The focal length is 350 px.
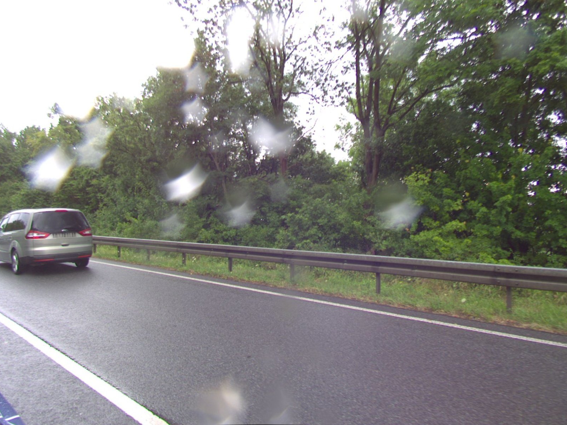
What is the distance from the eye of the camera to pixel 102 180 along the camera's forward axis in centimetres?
2097

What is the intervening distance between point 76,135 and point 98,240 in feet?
65.1

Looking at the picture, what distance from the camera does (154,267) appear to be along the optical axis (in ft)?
34.0

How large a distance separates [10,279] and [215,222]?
6.80 m

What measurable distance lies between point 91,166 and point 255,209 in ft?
52.6

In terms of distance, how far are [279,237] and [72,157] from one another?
23535 millimetres

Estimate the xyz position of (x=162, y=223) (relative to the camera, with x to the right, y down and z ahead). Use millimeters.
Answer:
(-5674, 493, 16239)

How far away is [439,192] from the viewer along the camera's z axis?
10.4 meters

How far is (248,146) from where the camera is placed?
20.1 meters

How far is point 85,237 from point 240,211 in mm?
6019

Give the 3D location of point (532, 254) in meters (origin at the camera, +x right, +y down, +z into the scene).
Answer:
(5.56, 0.91, 8.26)

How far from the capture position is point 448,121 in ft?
30.6

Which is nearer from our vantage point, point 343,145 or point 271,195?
point 271,195

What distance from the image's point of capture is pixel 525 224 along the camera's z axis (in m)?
7.94

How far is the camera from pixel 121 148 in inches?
805

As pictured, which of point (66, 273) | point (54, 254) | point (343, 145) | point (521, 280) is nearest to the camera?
point (521, 280)

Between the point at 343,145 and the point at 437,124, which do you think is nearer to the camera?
the point at 437,124

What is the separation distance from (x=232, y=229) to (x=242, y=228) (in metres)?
0.40

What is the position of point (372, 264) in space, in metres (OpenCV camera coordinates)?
(1.62, 0.92, 6.61)

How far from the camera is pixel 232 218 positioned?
535 inches

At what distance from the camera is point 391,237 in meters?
9.21

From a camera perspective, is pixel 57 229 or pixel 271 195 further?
pixel 271 195

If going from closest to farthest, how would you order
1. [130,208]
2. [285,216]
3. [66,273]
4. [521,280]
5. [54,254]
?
[521,280]
[54,254]
[66,273]
[285,216]
[130,208]
